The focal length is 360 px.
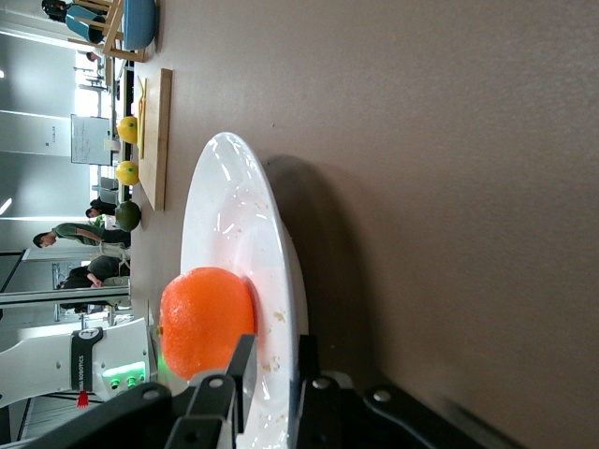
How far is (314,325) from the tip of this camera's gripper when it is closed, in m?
0.033

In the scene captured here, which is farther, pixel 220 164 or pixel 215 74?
pixel 215 74

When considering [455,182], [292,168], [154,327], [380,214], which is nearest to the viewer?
[455,182]

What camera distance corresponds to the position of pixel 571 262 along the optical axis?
88mm

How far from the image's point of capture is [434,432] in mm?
94

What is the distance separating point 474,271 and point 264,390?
0.154m

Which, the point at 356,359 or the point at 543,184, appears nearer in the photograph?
the point at 543,184

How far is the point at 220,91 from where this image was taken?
0.345 metres

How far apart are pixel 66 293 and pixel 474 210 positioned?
155.6 centimetres

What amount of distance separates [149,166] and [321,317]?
61.6 centimetres

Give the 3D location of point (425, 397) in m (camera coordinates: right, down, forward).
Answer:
(0.044, 0.060, 0.127)

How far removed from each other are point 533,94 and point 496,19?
0.028m

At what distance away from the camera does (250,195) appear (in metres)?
0.229

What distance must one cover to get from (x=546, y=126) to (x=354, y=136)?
0.269ft

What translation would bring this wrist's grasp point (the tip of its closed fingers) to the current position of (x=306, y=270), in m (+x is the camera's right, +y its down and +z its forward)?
(0.013, -0.035, 0.035)

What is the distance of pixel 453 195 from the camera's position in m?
0.118

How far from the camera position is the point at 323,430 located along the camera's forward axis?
0.292 feet

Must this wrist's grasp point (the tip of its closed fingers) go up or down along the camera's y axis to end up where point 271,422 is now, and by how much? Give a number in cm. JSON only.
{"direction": "down", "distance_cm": 4.8}

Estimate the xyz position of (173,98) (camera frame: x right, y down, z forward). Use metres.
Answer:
(-0.201, -0.200, 0.565)

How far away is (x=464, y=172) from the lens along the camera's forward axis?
0.114 meters

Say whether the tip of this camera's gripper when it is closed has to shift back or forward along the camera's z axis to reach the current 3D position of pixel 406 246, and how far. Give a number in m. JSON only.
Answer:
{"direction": "back", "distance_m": 0.028}

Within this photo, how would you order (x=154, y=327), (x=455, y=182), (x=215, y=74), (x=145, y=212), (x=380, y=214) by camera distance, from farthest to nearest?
(x=145, y=212) → (x=154, y=327) → (x=215, y=74) → (x=380, y=214) → (x=455, y=182)

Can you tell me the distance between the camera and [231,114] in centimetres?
31.4

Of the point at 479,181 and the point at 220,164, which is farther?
the point at 220,164

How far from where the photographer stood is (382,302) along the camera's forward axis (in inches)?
5.78

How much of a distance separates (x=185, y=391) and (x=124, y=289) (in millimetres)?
1454

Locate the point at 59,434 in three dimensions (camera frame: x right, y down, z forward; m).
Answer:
(-0.063, 0.054, 0.093)
